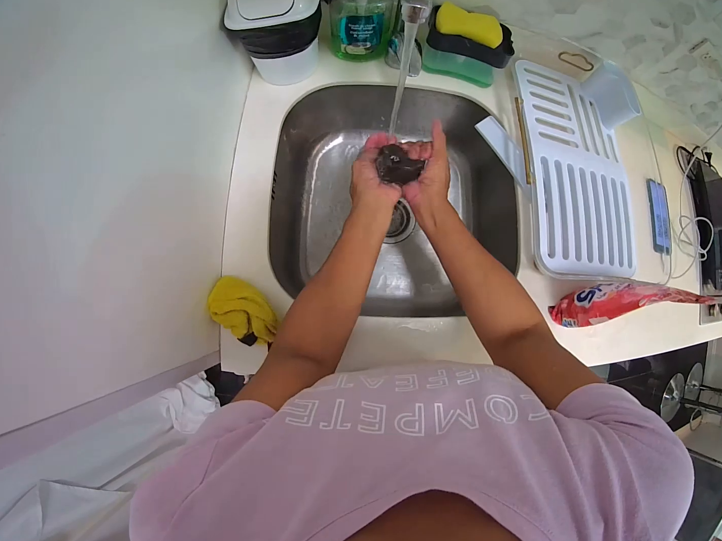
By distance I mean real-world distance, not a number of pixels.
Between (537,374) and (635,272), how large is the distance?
0.379 meters

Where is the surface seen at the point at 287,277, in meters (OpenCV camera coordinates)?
(-0.143, 0.014, 0.597)

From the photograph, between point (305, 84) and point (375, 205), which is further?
point (305, 84)

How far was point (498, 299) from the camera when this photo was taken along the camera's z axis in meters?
0.331

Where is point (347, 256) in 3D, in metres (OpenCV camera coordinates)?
(-0.016, -0.017, 0.370)

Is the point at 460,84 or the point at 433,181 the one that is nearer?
the point at 433,181

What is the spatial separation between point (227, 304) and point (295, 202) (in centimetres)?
30.6

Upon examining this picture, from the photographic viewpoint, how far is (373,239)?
1.260 ft

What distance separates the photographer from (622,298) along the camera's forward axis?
0.275 meters

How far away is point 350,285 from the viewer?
36.7 centimetres

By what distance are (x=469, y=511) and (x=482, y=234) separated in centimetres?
55.6

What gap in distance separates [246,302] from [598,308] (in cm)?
46.0

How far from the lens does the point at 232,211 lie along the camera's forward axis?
0.430m

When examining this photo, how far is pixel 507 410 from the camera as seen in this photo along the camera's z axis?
182 mm

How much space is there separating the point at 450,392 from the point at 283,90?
48.9 centimetres

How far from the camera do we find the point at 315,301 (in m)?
0.358

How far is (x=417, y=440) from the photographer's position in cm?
17.6

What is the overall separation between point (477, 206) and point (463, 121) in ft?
0.587

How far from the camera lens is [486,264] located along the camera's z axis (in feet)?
1.144

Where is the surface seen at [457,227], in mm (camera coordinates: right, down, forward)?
(123, -56, 386)
